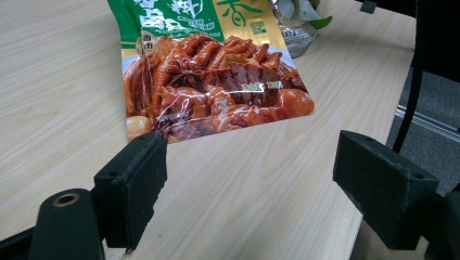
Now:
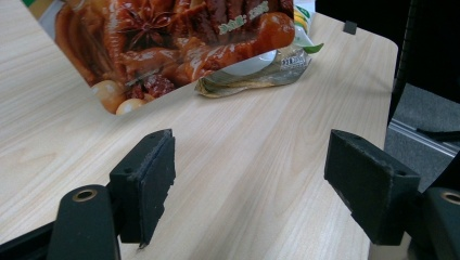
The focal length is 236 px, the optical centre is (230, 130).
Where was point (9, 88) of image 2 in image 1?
[25, 59]
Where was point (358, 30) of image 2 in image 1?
[377, 10]
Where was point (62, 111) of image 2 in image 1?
[68, 78]
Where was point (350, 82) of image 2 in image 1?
[363, 57]
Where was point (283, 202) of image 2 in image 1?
[273, 164]
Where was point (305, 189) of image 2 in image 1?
[299, 153]
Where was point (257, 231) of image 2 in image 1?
[242, 189]
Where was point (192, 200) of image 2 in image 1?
[178, 158]
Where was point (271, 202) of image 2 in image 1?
[260, 163]
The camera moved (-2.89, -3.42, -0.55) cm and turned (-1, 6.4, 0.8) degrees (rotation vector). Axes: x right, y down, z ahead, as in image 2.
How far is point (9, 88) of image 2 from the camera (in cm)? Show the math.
Match in image 1: (25, 59)
Lens distortion: small
With the camera's turn undone = (25, 59) rotated by (1, -6.4, -0.8) degrees = (-29, 49)
Shift in y = 49 - 88 = -39 px
Pixels from centre = 49 - 130 = -81 px
Depth = (focal length * move down - pixels from centre * move ahead) / shift = (236 * (-3.42) - (-81) * (-0.55)) / (-39) = (-807.12 - 44.55) / (-39) = -851.67 / (-39) = 21.8 cm
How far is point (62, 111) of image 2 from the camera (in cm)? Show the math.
Match in image 1: (68, 78)
Lens distortion: small
With the camera's turn undone = (68, 78) rotated by (1, -6.4, -0.8) degrees = (24, 71)
Shift in y = 71 - 111 = -40 px
Pixels from centre = 71 - 130 = -59 px
Depth = (focal length * move down - pixels from centre * move ahead) / shift = (236 * (-3.42) - (-59) * (-0.55)) / (-40) = (-807.12 - 32.45) / (-40) = -839.57 / (-40) = 21.0 cm
